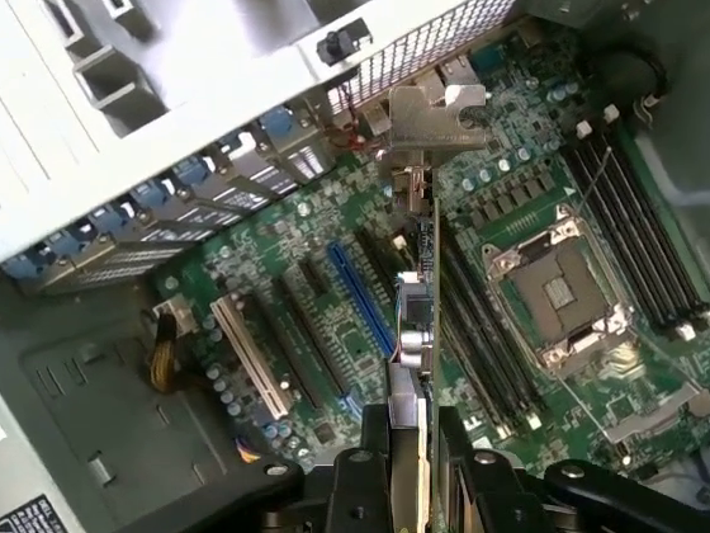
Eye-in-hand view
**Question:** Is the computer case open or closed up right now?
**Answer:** Open, insides exposed

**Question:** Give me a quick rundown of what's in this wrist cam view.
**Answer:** The gripper is holding an expansion card edge-on, metal bracket end away from it, over an open computer case. Below it is a green motherboard with expansion slots, black memory slots and a processor socket on the right. A row of blue clips runs along the case's rear slots at upper left.

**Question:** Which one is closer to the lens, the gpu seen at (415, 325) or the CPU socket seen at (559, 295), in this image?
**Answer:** It looks like the gpu is nearer.

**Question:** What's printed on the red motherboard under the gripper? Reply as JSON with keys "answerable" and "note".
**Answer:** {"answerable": false, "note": "The motherboard is green, not red, and no printing on it is readable here."}

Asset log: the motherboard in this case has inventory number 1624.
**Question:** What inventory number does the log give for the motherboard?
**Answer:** The log lists the motherboard as inventory number 1624.

